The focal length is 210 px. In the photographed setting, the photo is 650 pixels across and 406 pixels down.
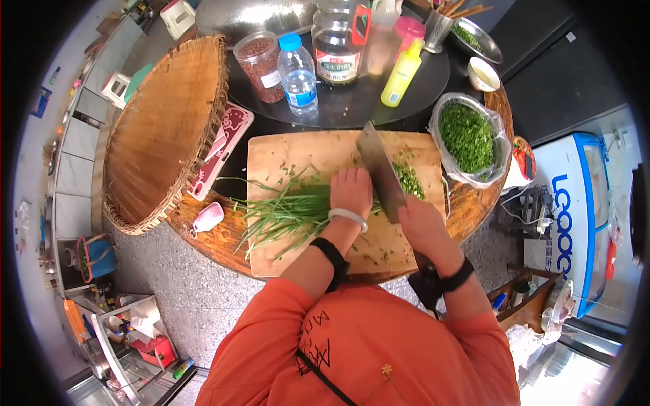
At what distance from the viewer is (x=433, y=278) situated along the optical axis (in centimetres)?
27.5

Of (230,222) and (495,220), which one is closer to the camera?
(230,222)

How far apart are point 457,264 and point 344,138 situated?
331 mm

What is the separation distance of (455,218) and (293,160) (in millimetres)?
406

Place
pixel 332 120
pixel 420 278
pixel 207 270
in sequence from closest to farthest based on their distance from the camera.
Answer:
1. pixel 420 278
2. pixel 332 120
3. pixel 207 270

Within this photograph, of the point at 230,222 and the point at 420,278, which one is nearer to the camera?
the point at 420,278

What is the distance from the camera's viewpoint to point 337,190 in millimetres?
379

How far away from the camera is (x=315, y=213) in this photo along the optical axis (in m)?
0.419

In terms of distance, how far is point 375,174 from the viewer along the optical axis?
1.307ft

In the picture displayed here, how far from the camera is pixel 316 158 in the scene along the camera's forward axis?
16.68 inches

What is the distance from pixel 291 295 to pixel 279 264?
161 mm

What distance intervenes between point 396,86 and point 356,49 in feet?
0.388

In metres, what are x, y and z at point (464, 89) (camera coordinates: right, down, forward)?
(0.431, -0.405, 0.473)

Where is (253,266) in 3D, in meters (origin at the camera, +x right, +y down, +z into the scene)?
(-0.165, 0.109, 0.418)

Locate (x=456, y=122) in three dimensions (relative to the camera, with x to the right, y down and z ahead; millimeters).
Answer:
(302, -225, 397)

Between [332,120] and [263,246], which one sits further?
[332,120]

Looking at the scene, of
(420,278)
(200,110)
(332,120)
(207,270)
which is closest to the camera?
(420,278)

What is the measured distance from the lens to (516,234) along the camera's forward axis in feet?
4.091

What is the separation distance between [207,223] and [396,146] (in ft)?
1.529

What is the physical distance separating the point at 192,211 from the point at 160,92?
0.464 m

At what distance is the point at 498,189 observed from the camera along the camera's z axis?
18.67 inches

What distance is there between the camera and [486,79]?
44.8cm

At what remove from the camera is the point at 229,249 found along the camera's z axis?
0.442 metres
